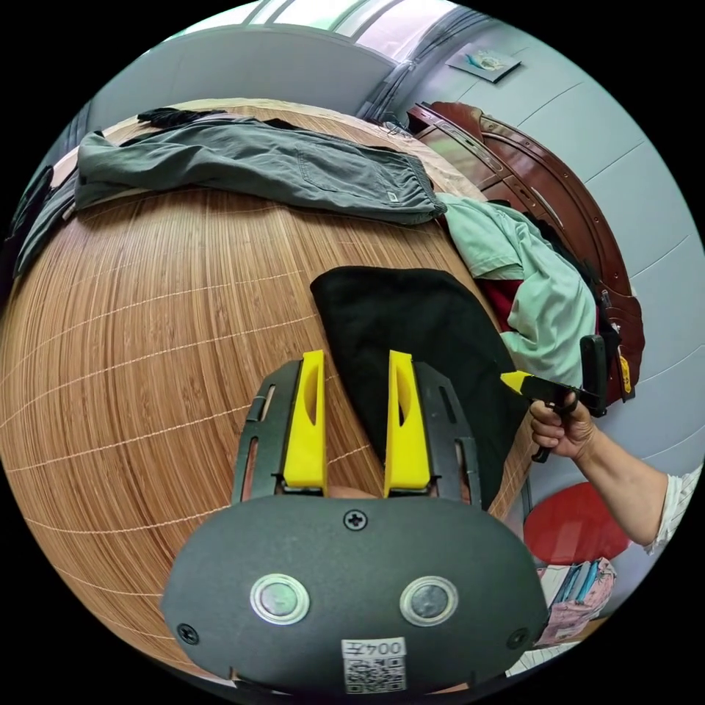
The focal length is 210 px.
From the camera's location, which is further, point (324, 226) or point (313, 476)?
point (324, 226)

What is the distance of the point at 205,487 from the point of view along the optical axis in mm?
116

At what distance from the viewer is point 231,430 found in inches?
5.61

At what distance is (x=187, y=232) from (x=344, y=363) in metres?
0.24

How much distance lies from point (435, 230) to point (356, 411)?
0.48 meters

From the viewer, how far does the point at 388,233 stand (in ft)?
1.07

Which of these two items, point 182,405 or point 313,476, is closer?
point 313,476

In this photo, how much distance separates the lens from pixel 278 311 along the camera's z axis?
0.632 feet

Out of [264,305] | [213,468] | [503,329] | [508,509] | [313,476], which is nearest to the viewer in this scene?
[313,476]

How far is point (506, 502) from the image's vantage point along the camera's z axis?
0.805 ft

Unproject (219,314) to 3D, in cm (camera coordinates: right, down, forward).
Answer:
(-12.3, -4.1, 16.5)

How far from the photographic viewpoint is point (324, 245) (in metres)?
0.25

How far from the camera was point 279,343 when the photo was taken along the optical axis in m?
0.18

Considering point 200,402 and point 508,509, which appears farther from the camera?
point 508,509

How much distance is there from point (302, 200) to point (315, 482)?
0.32 metres

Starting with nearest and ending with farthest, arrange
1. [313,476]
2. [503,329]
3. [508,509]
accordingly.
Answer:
[313,476] → [508,509] → [503,329]

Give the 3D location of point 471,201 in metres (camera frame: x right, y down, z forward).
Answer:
(0.325, -0.436, 0.422)

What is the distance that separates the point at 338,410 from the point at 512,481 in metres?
0.35

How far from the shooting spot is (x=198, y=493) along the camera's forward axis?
11.2cm

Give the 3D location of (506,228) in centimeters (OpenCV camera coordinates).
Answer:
(36.7, -31.4, 36.1)

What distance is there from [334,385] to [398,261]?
0.775ft

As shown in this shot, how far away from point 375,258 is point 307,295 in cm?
13.8

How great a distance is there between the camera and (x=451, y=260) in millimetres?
404
